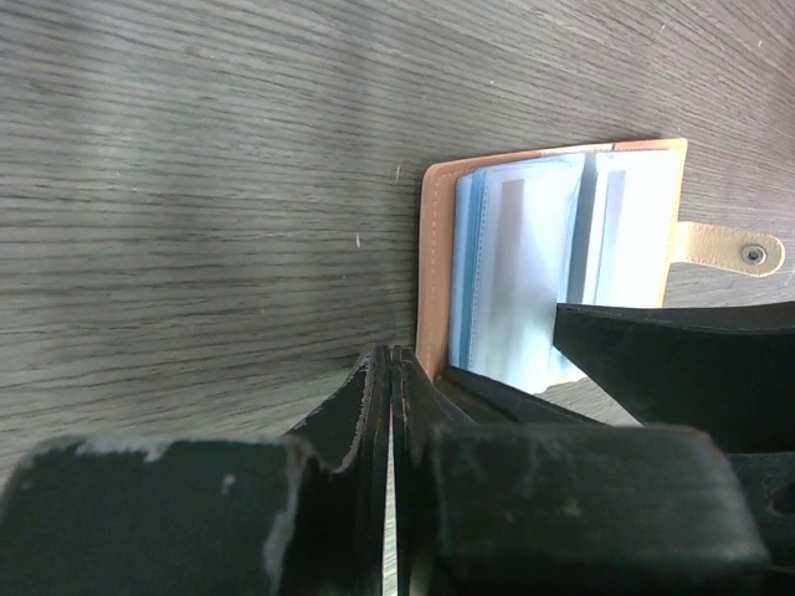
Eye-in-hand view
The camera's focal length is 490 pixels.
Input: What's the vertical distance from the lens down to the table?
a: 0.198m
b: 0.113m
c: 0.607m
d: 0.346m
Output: b
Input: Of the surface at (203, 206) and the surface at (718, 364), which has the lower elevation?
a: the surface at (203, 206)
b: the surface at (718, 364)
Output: a
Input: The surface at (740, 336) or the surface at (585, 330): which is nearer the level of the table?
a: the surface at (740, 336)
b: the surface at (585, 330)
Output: b
